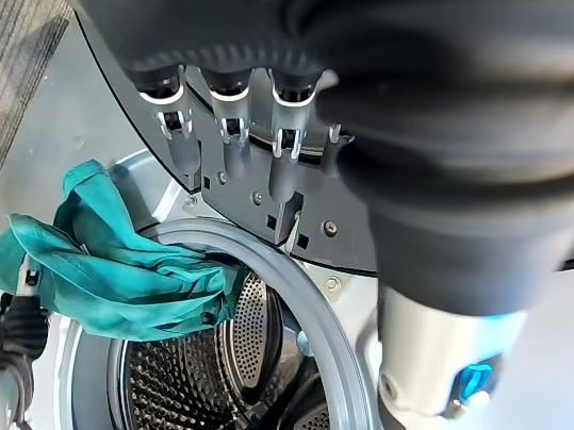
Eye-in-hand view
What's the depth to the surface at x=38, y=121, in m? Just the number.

0.416

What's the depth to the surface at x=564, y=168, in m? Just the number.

0.052

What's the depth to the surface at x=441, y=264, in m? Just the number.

0.061

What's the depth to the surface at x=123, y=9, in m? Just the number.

0.064

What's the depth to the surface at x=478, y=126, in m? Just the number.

0.048

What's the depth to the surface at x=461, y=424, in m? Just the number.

0.198

